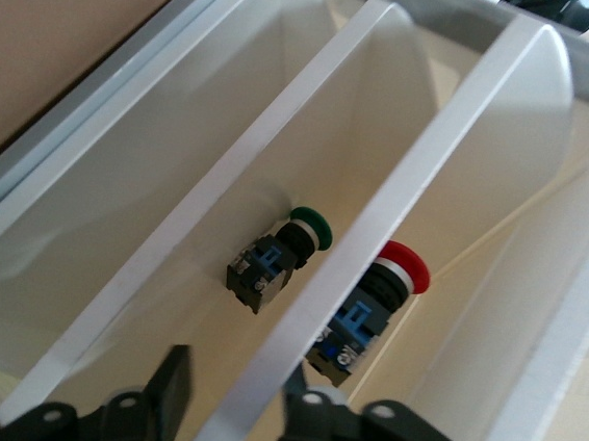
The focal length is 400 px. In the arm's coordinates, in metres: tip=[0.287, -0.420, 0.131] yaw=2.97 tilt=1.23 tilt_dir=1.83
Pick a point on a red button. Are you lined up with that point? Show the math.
Red button: at (376, 299)
Going straight down, the gripper lands at: (154, 294)
Error right in the image ≈ 0.078 m
Error up in the image ≈ -0.046 m
Image right, in the arm's axes = (cos(yaw), sin(yaw)) = (cos(2.97), sin(2.97)) = (-0.985, 0.171)
Image up, in the arm's axes = (-sin(yaw), cos(yaw)) = (-0.171, -0.985)
Move = error right × image right + error up × image up = 0.078 × (-0.985, 0.171) + (-0.046) × (-0.171, -0.985) = (-0.069, 0.059) m
Target = tip + move = (0.287, -0.420) + (-0.069, 0.059) = (0.218, -0.361) m
Length of the move = √((-0.069)² + 0.059²) = 0.091 m
Lined up (within 0.02 m)? 0.091 ≥ 0.02, so no
